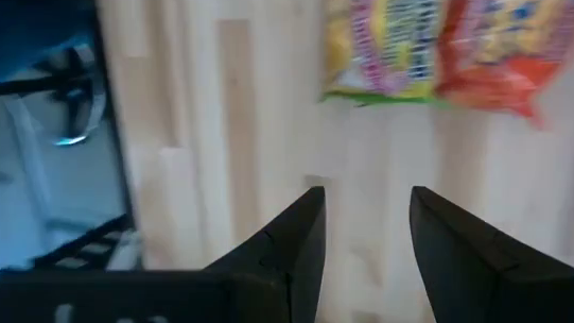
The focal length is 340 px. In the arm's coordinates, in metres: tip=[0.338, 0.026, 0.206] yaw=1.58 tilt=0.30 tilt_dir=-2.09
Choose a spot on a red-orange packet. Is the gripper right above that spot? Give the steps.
Red-orange packet: at (519, 15)
Where the gripper would land: (409, 116)
Offset right in the picture: about 0.072 m
Offset up in the picture: about 0.077 m
Picture right, in the arm's axes = (cos(yaw), sin(yaw)) = (cos(1.58), sin(1.58)) = (-0.009, 1.000)
Picture up, in the arm's axes = (-sin(yaw), cos(yaw)) = (-1.000, -0.009)
Move = offset right * picture right + offset up * picture up = 0.072 * (-0.009, 1.000) + 0.077 * (-1.000, -0.009) = (-0.078, 0.071) m
New position = tip + move = (0.338, 0.026) + (-0.078, 0.071) = (0.260, 0.097) m
Length of the move = sqrt((-0.078)^2 + 0.071^2) = 0.105 m
Lined up (within 0.02 m)? 0.105 >= 0.02, so no
